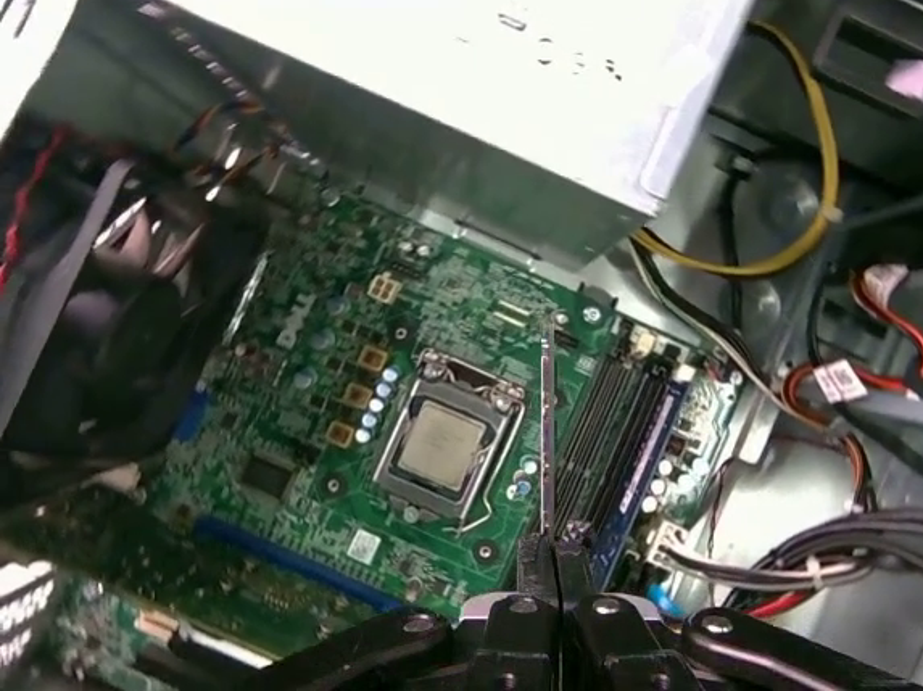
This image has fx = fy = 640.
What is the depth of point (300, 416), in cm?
28.9
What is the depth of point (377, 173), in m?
0.27
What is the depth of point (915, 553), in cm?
22.3
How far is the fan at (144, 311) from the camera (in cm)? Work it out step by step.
Physical size ~ 8.9 cm
Endpoints: (80, 462), (196, 190)
Apparent size = sqrt((196 - 80)**2 + (462 - 190)**2) = 296 px
Depth = focal length * physical size / apparent size = 640 * 8.9 / 296 = 19.2 cm
